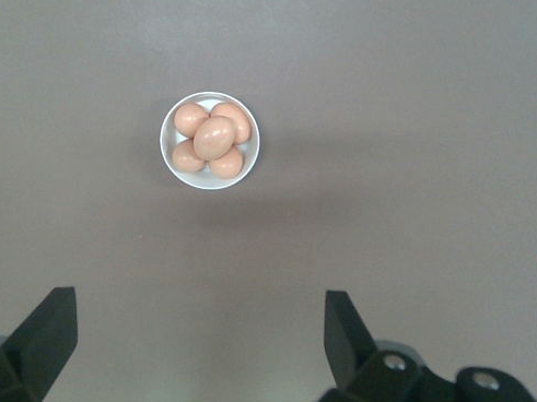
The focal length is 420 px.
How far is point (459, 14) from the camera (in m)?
0.52
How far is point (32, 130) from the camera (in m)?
0.56
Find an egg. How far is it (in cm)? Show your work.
Position in the image: (213, 139)
Opposite edges: (214, 117), (214, 158)
Size in the image = 158 - 117 = 41 px
Actual size ≈ 4.8 cm
Depth = focal length × actual size / size in the image = 420 × 4.8 / 41 = 49.2 cm
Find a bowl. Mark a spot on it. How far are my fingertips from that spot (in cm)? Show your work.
Where the fingertips would meet: at (204, 300), depth ≈ 16.4 cm
Bowl: at (203, 178), depth ≈ 52.5 cm
Forward = object depth - fingertip depth = 52.5 - 16.4 = 36.1 cm
Right of the fingertips ≈ -2.4 cm
Down from the fingertips ≈ -2.1 cm
Straight-line distance = √(forward² + right² + down²) = √(36.1² + (-2.4)² + (-2.1)²) = 36.2 cm
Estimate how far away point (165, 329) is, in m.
0.61
